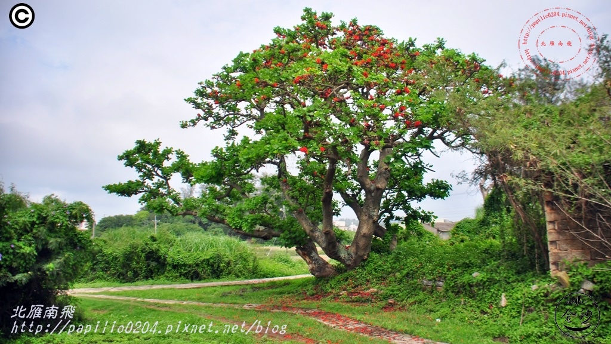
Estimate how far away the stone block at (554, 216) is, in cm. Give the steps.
Endpoints: (545, 216), (565, 215)
Physical size ≈ 34.6 cm
Size in pixels = √((565 − 545)² + (216 − 215)²) = 20 px
Focal length ≈ 460 px
Depth = focal length × physical size / size in pixels = 460 × 34.6 / 20 = 795.8 cm
